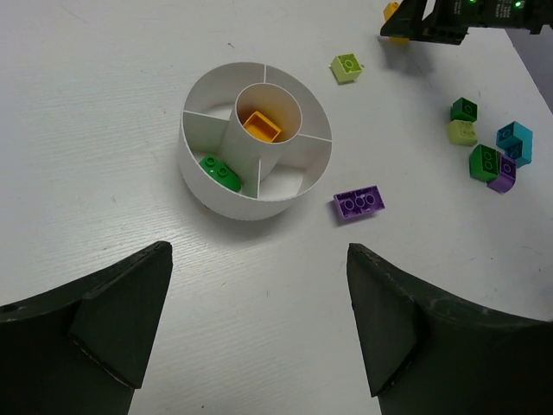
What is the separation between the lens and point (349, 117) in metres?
0.48

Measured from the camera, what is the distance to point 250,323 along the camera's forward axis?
1.164 ft

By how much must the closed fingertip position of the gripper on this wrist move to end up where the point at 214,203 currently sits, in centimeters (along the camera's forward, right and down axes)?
(18.0, -4.8, -2.4)

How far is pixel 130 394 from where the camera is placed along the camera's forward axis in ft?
0.36

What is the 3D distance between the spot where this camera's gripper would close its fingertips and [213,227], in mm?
232

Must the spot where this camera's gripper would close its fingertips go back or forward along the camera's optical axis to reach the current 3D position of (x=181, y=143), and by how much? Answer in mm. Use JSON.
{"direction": "forward", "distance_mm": 157}

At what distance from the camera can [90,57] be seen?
39.0 centimetres

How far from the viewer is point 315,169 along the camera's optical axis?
1.180 ft

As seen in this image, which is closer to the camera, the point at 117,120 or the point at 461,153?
the point at 117,120

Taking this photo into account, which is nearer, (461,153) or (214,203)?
(214,203)

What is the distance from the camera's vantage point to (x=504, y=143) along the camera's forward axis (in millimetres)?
551

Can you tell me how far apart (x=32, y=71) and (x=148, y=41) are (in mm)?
133

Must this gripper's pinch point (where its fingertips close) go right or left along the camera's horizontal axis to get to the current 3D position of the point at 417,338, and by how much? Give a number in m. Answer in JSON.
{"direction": "right", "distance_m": 0.039}

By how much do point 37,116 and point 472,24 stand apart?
529mm

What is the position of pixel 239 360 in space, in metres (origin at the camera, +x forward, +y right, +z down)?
(0.341, -0.031, 0.151)

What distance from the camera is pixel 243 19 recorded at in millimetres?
476

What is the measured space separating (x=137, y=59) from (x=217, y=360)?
1.170 ft

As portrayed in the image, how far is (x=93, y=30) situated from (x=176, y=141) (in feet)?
0.56

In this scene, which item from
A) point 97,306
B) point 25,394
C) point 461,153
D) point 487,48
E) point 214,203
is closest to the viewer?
point 25,394

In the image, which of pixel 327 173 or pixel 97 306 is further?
pixel 327 173

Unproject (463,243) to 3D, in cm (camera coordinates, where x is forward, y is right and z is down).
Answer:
(47.5, 27.3, 4.6)

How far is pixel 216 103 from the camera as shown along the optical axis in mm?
385

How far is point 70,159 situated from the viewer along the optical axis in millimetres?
349

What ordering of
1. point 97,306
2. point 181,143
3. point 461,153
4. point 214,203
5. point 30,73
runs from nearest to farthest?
point 97,306
point 181,143
point 214,203
point 30,73
point 461,153

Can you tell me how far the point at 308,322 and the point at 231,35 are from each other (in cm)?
38.5

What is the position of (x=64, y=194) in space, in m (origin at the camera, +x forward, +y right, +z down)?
(0.338, -0.206, -0.017)

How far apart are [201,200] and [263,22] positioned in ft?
1.00
